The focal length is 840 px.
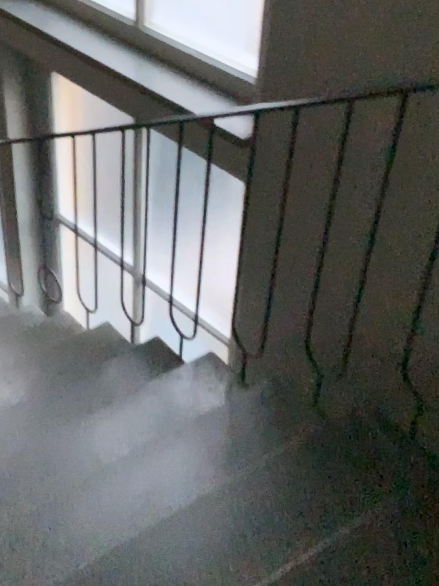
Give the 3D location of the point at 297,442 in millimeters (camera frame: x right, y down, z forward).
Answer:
(184, 351, 2054)

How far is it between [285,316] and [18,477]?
0.91 meters

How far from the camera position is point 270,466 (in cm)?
196

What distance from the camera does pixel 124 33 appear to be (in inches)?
126

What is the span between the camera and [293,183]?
8.45ft

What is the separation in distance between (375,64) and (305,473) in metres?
1.05

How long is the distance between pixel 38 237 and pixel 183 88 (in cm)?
100

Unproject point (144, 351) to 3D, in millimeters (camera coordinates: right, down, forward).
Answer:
(-257, 200, 2906)

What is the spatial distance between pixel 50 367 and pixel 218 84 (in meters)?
1.18

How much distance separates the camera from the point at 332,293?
2.65 metres

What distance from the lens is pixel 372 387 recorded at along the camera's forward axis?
271 centimetres

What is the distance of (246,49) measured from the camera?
2.78 meters

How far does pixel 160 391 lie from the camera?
8.41 ft

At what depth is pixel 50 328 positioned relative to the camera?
358 cm

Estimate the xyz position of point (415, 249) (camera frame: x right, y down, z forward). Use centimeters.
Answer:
(55, -12, 237)

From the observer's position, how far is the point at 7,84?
3835 mm
